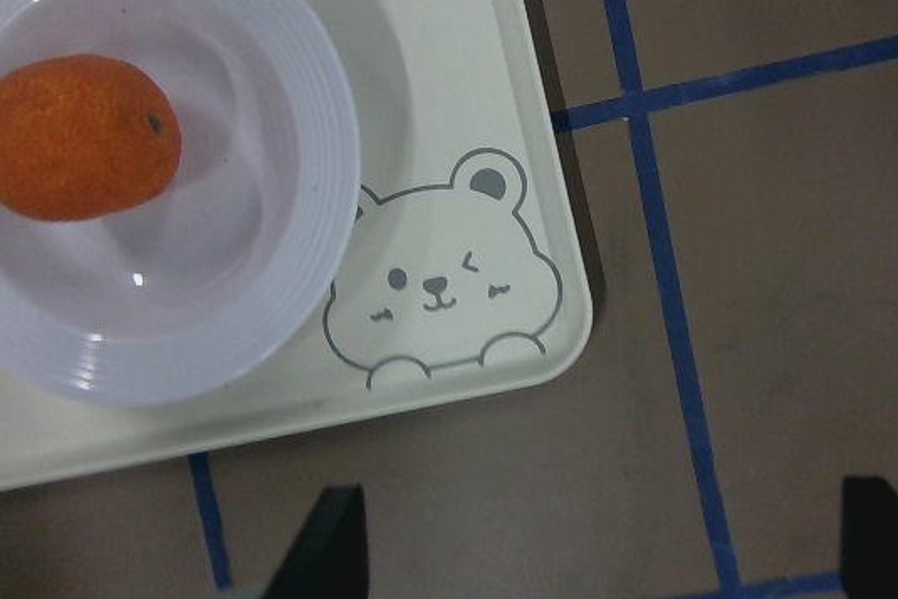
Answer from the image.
The orange at 91,145 sideways from the fingers: how far? -> Left 19.1 centimetres.
After a 10 centimetres push forward along its pointing axis, is the end effector still shy of the orange at 91,145? Return a boolean. -> True
Report the distance the white round plate at 146,304 lies ahead of the fingertips along the gripper's heading. -> 22.1 centimetres.
How far do the fingertips need to slide left or right to match up with the white round plate at 146,304? -> Left 20.5 centimetres.
